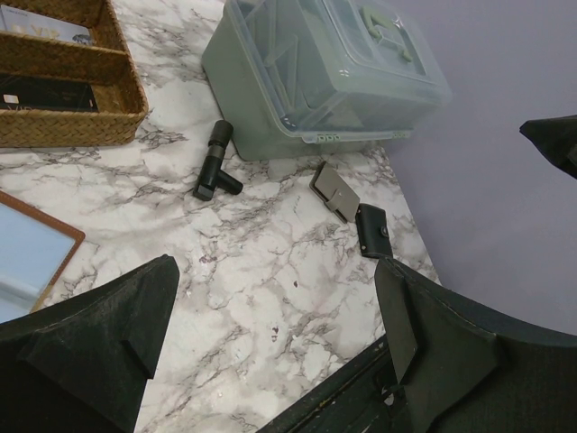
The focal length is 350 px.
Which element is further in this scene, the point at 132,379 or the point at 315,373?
the point at 315,373

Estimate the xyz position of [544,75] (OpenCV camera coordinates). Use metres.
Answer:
(0.489, -0.281, 0.674)

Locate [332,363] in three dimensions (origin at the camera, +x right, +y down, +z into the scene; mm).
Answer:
(60, 210, 518)

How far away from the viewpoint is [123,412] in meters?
0.10

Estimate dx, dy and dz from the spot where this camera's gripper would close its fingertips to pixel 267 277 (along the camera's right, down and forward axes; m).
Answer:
(-0.027, 0.060, 0.346)

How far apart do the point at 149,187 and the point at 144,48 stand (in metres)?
0.22

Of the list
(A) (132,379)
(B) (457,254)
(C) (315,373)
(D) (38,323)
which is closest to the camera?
(D) (38,323)

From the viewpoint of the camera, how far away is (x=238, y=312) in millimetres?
444

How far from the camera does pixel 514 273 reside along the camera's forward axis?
0.76 meters

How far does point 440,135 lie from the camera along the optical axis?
81.8 cm

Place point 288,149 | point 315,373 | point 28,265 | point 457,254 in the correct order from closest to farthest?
1. point 28,265
2. point 315,373
3. point 288,149
4. point 457,254

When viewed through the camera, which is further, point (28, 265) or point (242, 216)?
point (242, 216)

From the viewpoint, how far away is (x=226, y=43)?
48.8 centimetres

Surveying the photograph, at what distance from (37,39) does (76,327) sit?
37.1 centimetres

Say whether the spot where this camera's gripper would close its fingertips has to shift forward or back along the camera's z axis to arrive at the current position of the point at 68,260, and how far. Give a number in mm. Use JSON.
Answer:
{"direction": "forward", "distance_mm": 186}

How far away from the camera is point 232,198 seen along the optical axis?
502mm

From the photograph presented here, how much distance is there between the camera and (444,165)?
822 millimetres

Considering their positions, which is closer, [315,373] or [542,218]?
[315,373]

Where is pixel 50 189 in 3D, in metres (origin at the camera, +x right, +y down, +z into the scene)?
(-0.240, -0.031, 0.349)

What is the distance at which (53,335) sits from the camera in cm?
7.4

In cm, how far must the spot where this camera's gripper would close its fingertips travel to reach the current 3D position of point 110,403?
7.5

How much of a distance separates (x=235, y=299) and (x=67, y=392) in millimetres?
374

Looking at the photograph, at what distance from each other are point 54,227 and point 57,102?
0.14 meters

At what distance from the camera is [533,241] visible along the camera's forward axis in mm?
725

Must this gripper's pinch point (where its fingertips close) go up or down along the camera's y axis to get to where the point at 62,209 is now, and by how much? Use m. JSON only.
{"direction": "up", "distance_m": 0.030}

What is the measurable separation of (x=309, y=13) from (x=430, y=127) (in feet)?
1.69

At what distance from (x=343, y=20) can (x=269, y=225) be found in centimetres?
29.4
